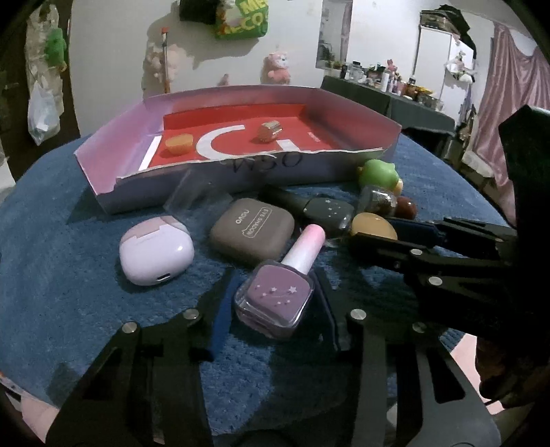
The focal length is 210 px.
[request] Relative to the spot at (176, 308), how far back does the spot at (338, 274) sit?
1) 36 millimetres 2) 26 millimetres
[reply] 2
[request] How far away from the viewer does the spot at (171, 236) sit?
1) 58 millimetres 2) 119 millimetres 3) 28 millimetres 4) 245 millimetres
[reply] 2
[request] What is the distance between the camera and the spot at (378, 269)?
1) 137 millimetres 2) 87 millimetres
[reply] 1
